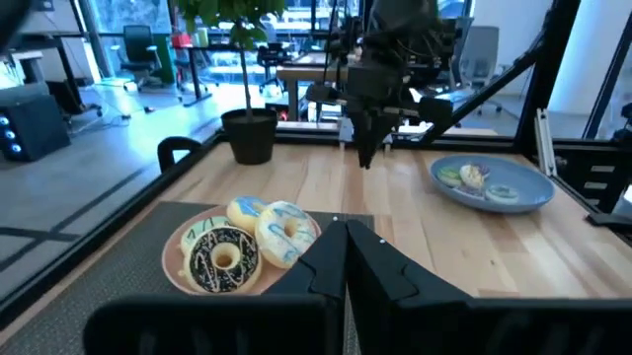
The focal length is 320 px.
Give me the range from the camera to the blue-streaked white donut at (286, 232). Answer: roughly 1.3ft
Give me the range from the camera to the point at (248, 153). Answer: roughly 2.2ft
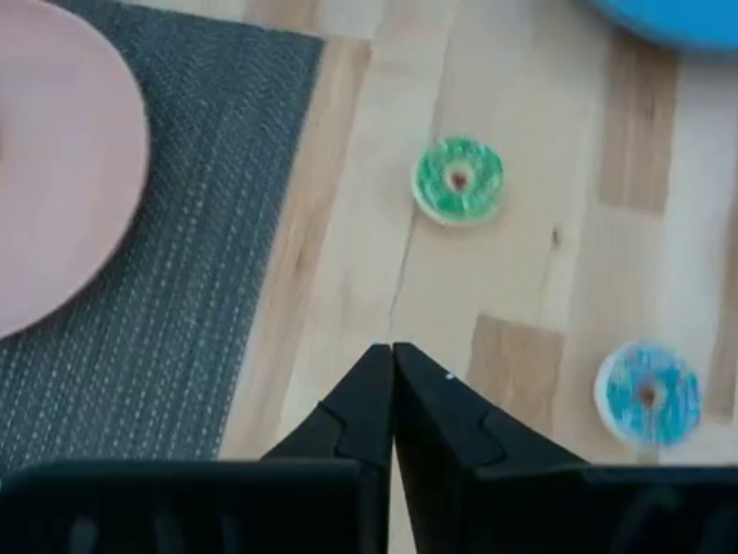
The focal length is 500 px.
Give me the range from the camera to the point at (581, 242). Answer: roughly 0.9ft
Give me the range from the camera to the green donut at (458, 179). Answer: roughly 0.9ft
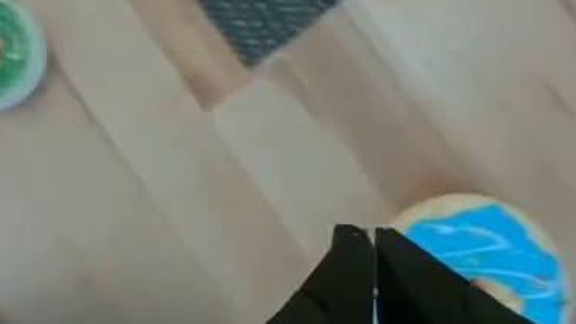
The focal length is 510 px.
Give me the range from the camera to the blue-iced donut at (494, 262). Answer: roughly 0.6ft
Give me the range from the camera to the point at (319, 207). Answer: roughly 0.7ft
